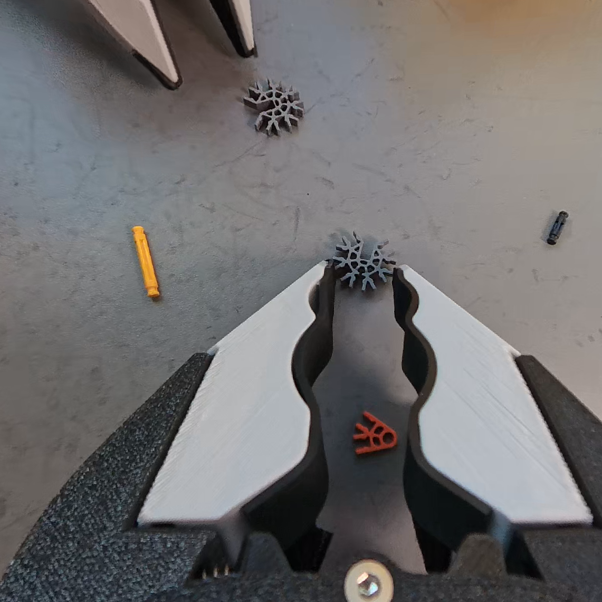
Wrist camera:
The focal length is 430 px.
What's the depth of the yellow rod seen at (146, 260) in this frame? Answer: 0.156 m
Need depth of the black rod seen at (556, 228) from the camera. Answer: 0.153 m
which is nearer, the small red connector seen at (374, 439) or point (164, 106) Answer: the small red connector seen at (374, 439)
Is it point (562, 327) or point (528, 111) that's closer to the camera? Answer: point (562, 327)
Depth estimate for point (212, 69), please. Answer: 0.179 m
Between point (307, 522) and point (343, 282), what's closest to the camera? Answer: point (307, 522)
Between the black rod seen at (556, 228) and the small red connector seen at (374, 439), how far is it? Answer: 0.107 m
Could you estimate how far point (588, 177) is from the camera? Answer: 0.162 m
